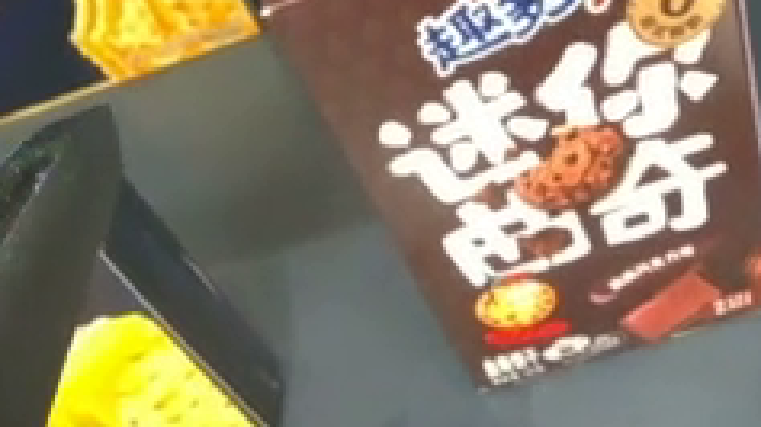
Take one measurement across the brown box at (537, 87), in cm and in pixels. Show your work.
Physical span ≈ 8.7 cm
Opposite edges: (349, 150), (742, 19)
Apparent span = √((742 - 349)² + (150 - 19)²) = 414 px
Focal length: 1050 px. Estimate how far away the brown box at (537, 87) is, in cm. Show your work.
Distance from the camera = focal length × physical span / apparent span = 1050 × 8.7 / 414 = 22.1 cm
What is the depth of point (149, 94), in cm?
45.3
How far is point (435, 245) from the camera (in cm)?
25.5
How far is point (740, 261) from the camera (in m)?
0.28
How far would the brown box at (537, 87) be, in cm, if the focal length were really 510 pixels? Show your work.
Distance from the camera = focal length × physical span / apparent span = 510 × 8.7 / 414 = 10.7 cm
